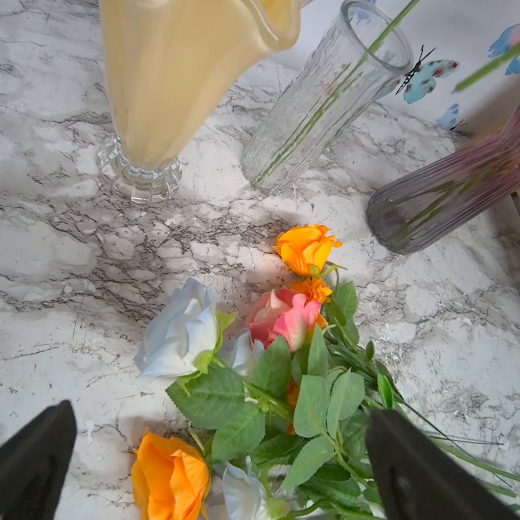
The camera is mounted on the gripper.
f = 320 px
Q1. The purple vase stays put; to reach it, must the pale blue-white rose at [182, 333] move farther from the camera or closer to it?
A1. farther

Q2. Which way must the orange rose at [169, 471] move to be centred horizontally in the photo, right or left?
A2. right

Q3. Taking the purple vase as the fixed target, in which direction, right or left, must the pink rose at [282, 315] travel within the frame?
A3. right

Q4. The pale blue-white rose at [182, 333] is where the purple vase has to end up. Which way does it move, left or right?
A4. left

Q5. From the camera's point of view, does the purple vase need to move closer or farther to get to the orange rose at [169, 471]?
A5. closer

